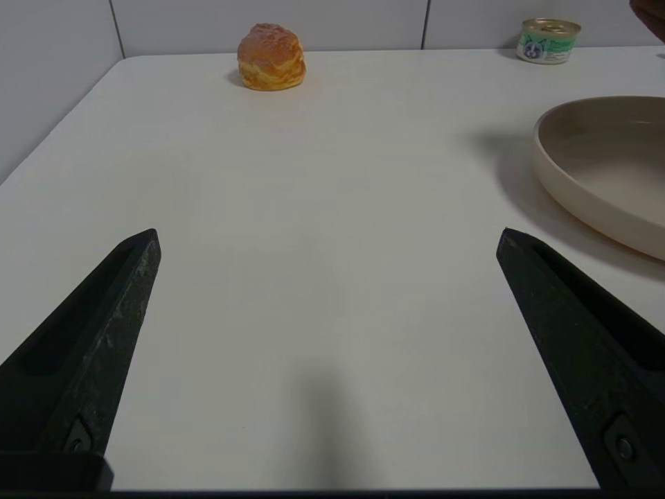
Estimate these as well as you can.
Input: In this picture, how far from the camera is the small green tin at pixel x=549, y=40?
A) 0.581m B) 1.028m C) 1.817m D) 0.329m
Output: A
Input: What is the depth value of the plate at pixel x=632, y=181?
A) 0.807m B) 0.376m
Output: B
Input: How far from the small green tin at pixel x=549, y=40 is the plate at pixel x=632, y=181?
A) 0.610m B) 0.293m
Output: B
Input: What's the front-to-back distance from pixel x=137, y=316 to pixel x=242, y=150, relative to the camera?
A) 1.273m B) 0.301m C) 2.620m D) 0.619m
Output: B
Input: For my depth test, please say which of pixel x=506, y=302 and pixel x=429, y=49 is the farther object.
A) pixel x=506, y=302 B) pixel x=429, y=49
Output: B
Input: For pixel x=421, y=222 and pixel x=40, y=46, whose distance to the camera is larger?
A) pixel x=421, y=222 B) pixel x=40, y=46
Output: B
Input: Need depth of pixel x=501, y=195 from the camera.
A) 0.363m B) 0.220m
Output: A
